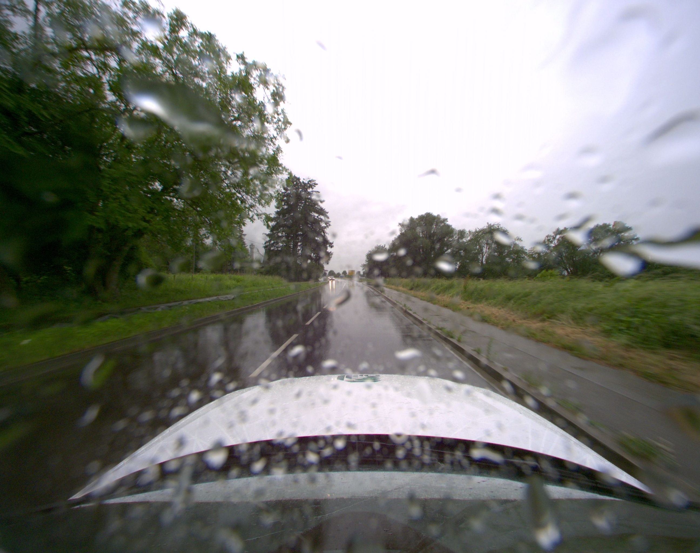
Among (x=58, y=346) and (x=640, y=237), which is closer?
(x=58, y=346)

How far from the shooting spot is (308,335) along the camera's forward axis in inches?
269

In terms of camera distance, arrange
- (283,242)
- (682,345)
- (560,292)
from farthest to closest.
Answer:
(283,242) > (560,292) > (682,345)

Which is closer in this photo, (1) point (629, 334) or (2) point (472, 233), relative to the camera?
(1) point (629, 334)

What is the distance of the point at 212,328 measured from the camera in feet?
34.1

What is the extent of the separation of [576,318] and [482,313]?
9.09ft

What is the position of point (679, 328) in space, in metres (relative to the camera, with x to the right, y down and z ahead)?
(5.35, 0.87, 4.31)

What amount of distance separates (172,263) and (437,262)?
5923 cm

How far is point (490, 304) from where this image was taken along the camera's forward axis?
1046 centimetres

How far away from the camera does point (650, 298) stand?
5021 millimetres

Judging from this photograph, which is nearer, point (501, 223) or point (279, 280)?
point (279, 280)

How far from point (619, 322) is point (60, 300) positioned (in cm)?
1794

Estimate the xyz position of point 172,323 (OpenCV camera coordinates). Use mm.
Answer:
(-5717, 1491, 8209)

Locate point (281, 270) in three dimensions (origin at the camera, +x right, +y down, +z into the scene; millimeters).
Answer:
(-16938, -1017, 60703)

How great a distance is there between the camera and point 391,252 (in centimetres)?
7167

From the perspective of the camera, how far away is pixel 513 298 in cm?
948

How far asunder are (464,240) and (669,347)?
6886cm

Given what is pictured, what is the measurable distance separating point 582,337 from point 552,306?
91.2 inches

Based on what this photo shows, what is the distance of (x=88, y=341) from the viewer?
5.44 m

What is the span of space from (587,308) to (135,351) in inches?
448

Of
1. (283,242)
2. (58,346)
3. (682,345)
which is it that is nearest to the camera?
(682,345)

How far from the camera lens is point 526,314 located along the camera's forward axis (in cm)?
803

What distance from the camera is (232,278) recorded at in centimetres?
2645
